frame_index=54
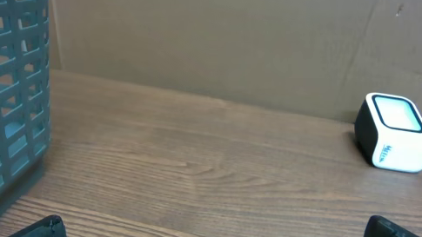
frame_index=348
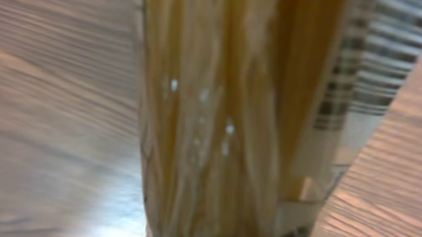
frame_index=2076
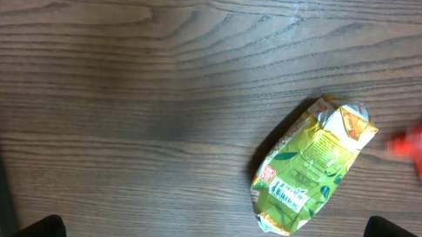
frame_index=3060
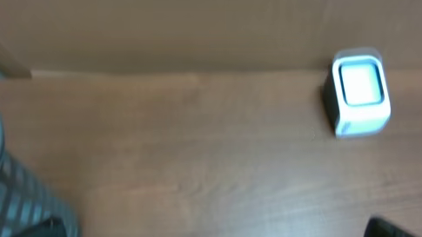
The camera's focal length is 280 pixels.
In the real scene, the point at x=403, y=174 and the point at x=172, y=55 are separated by 48 cm, point to point.
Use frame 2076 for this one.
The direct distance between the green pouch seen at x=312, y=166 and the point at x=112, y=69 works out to 20 cm.
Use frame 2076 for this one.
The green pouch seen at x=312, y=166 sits 24 cm from the camera.
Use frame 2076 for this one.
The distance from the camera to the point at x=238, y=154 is 29 cm.
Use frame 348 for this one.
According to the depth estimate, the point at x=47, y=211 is 29 cm from the camera.
